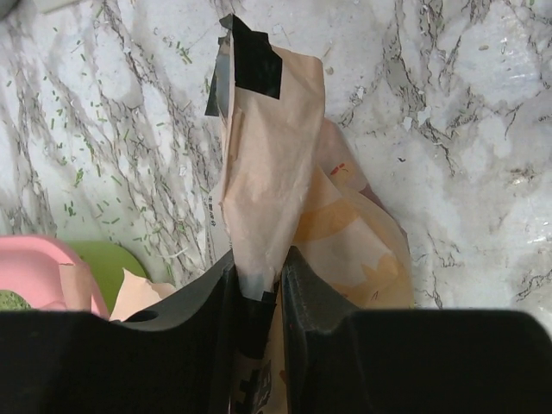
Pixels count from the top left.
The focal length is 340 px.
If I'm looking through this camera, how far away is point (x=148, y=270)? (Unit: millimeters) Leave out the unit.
342
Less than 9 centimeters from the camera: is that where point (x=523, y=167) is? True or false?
false
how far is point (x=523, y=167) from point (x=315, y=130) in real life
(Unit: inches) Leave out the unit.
6.2
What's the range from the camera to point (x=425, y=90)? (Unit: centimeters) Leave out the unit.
21.7
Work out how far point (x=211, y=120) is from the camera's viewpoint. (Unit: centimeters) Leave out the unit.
28.2
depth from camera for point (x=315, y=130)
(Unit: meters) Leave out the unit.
0.124
